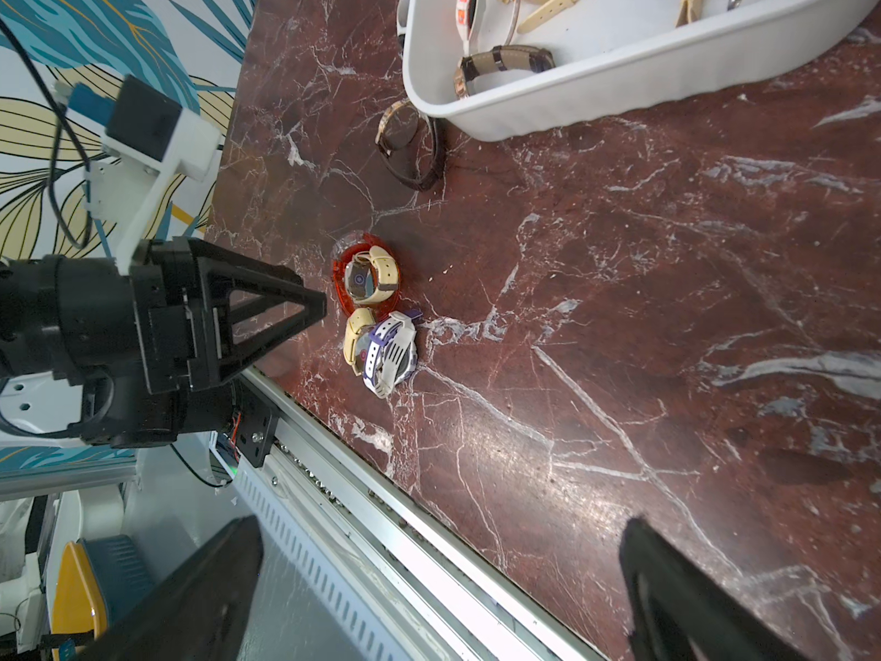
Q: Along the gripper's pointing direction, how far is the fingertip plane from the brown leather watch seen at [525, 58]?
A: 9.4 inches.
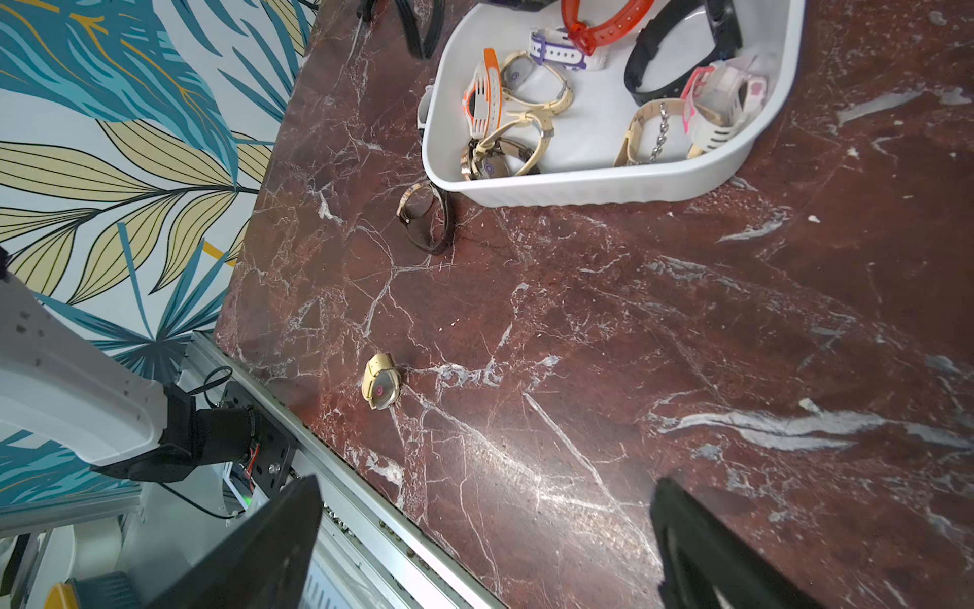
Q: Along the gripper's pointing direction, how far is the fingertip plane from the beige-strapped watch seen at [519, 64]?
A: 12.0 inches.
